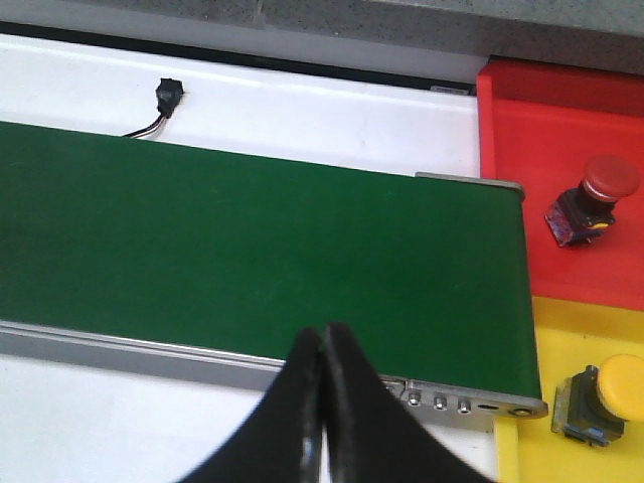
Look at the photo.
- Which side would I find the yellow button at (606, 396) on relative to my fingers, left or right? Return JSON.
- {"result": "right"}
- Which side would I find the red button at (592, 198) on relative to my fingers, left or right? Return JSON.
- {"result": "right"}
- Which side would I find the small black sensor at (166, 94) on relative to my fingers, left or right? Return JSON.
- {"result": "left"}
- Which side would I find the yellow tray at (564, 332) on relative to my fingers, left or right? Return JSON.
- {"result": "right"}
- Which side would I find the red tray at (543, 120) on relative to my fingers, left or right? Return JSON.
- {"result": "right"}
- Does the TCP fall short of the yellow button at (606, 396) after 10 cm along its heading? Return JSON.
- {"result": true}
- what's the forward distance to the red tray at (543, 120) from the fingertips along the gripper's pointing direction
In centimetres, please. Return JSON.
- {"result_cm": 38.6}
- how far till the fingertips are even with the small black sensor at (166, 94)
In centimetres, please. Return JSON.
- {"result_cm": 38.7}
